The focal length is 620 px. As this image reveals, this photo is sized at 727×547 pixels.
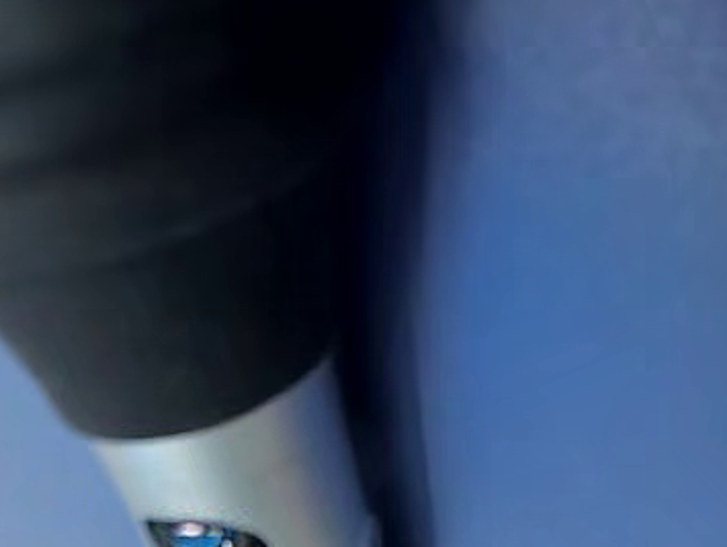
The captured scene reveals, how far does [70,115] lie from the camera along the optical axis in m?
0.050

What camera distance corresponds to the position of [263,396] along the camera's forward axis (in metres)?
0.063

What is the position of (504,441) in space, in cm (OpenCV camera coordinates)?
(2.4, 2.8, 10.2)

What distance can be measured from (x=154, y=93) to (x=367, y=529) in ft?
0.184

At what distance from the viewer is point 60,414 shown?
0.067m

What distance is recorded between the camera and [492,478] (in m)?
0.107

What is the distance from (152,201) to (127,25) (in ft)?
0.045

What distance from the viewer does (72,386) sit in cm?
6.2

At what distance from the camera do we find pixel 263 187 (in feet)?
0.184

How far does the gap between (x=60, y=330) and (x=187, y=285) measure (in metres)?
0.013

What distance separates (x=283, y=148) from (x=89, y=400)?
0.032 m

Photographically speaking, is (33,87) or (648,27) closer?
(33,87)

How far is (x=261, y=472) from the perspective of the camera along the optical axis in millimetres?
66

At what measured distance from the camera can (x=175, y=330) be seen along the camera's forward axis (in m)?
0.058

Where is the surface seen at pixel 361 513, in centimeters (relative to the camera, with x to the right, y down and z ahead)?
(0.0, 3.0, 7.6)
